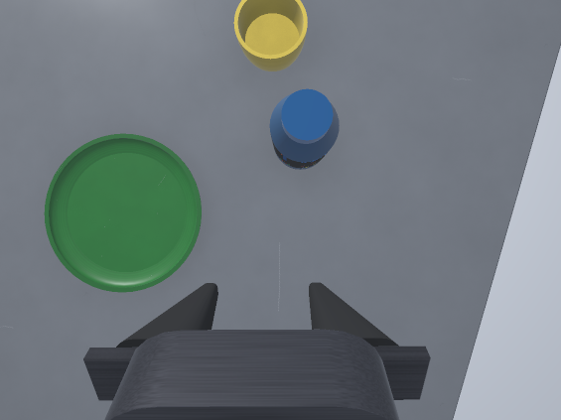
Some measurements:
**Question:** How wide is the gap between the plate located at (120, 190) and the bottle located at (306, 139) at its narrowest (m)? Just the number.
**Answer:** 0.07

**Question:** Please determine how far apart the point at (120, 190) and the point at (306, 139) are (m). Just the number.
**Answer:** 0.19

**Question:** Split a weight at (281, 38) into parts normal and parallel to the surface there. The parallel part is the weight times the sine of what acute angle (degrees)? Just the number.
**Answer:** 0

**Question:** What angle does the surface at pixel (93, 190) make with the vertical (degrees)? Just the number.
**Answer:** 90

